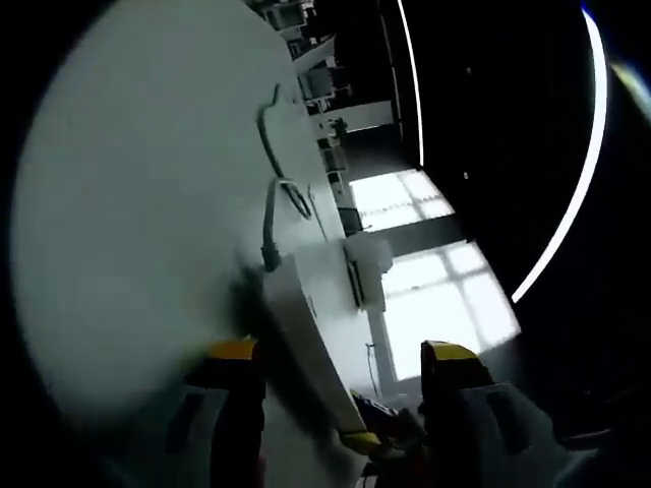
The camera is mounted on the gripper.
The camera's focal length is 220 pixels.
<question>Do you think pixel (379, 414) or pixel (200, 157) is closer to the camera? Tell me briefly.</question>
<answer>The nearer one is pixel (200, 157).</answer>
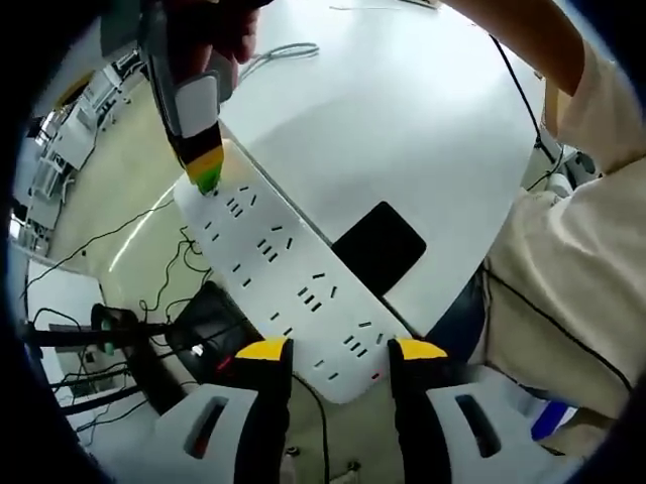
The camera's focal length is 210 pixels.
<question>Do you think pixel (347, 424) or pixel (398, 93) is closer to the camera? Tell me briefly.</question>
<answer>The nearer one is pixel (398, 93).</answer>
